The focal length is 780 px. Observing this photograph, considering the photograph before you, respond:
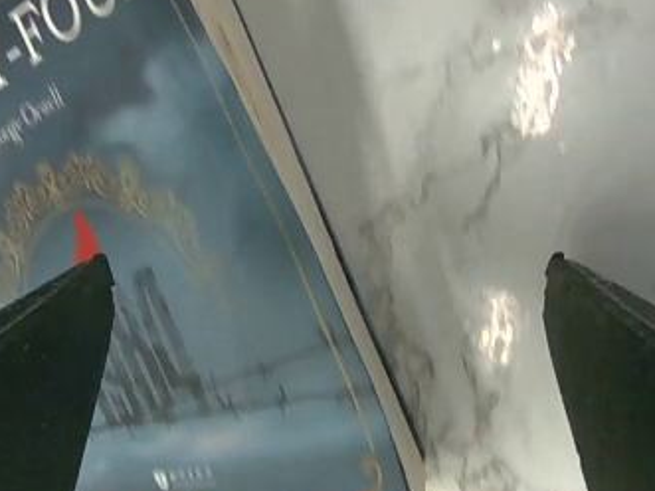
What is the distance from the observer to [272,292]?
174mm

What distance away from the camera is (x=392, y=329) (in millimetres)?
181

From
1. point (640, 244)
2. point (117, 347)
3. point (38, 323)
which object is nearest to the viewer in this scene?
point (38, 323)

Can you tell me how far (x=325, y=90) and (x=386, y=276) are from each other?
0.147ft

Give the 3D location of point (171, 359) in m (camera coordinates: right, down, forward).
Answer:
(-0.039, 0.028, 0.195)

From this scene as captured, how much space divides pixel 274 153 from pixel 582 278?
0.233ft

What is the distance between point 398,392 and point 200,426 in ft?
0.168

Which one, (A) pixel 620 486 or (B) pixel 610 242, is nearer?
(A) pixel 620 486

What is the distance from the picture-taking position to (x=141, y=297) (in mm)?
194

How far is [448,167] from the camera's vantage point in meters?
0.162

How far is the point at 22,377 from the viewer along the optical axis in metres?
0.110

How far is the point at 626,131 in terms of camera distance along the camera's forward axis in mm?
139

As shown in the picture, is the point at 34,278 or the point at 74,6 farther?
the point at 34,278

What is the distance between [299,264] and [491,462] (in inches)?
2.39

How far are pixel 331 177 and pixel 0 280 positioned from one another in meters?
0.100

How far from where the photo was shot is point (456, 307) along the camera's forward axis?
169 mm

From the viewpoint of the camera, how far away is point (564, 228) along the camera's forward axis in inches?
5.93

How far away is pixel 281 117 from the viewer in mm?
183

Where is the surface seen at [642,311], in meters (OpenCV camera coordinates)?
(0.046, 0.010, 0.114)

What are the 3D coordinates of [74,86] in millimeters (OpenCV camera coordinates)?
(-61, -38, 182)

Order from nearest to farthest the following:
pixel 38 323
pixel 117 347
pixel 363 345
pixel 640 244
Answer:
1. pixel 38 323
2. pixel 640 244
3. pixel 363 345
4. pixel 117 347

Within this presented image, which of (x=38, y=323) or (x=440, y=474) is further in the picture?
(x=440, y=474)

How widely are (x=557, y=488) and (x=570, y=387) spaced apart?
0.126ft
